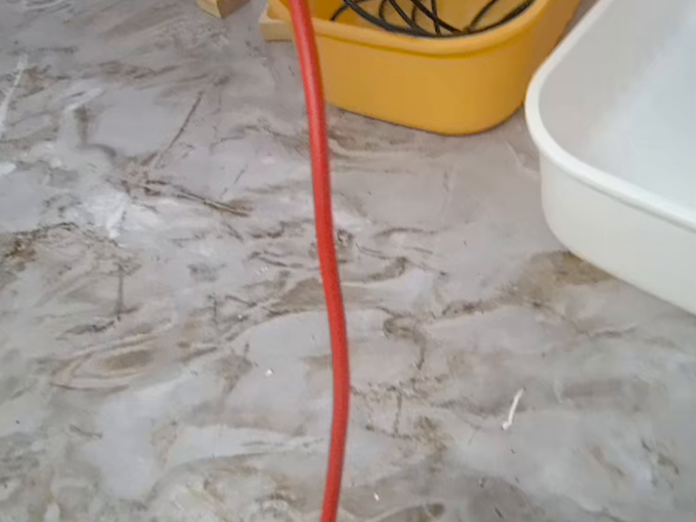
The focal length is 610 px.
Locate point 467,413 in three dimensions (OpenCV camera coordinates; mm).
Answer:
(50, 60, 249)

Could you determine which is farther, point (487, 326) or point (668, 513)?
point (487, 326)

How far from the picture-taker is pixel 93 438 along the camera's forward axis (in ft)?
0.92

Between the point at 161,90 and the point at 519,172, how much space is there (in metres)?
0.26

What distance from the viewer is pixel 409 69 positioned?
31.9cm

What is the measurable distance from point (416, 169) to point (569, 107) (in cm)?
8.8

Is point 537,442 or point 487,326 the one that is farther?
point 487,326

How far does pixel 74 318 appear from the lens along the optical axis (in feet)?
1.07

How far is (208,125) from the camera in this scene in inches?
15.99

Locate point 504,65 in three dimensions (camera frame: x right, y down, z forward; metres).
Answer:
(0.080, -0.092, 0.310)

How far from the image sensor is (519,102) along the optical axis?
1.121 ft

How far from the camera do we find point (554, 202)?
26.4 cm

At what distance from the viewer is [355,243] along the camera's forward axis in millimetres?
319

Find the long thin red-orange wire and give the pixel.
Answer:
[338,340]

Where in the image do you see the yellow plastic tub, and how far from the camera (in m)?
(410, 76), 0.323 m

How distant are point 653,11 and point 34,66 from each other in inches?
17.25

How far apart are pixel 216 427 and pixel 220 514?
0.121ft

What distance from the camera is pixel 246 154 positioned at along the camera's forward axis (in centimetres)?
38.0
